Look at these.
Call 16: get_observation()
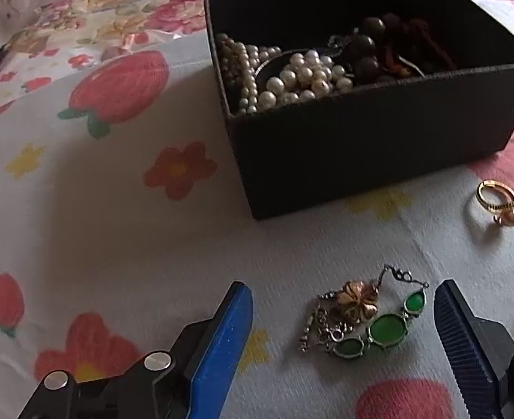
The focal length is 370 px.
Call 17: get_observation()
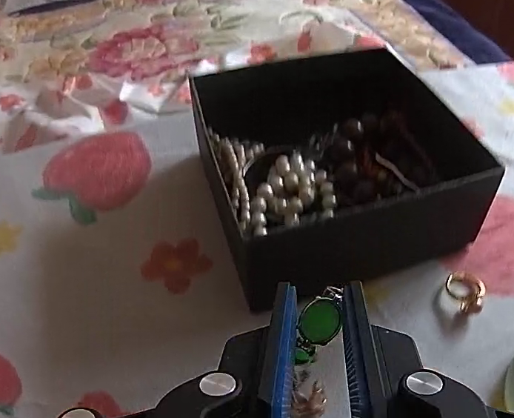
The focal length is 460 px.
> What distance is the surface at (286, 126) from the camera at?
~28.6 cm
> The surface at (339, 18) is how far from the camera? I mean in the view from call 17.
~109.0 cm
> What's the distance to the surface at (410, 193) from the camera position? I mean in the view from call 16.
~14.8 cm
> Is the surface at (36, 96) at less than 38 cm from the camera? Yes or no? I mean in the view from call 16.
yes
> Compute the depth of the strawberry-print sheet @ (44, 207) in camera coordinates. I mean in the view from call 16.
~17.8 cm
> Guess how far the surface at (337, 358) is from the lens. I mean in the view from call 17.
~19.3 cm
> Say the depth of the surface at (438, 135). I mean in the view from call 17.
~23.6 cm
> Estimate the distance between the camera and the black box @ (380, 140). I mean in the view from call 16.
~12.6 cm
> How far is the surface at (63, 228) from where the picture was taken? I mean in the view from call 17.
~25.5 cm
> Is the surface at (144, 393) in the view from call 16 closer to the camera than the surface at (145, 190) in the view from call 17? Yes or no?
yes
